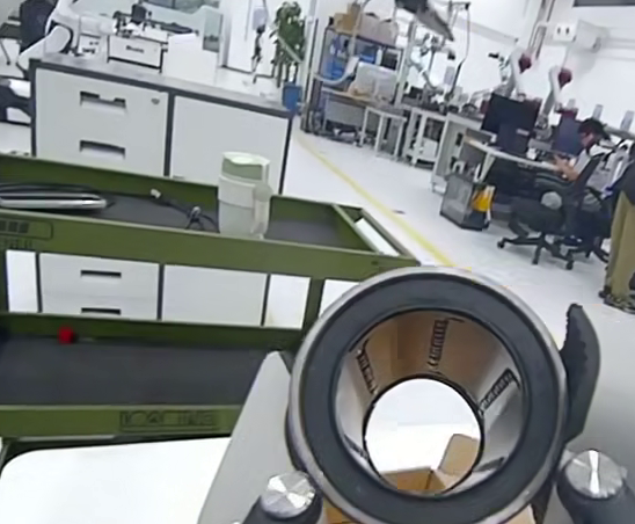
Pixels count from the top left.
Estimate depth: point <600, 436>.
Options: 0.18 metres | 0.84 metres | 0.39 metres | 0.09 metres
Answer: 0.09 metres
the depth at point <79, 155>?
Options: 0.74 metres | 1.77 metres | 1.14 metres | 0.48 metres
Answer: 1.77 metres
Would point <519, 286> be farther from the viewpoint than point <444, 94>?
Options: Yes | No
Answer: No
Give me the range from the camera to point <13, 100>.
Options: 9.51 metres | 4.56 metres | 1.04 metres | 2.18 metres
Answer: 4.56 metres
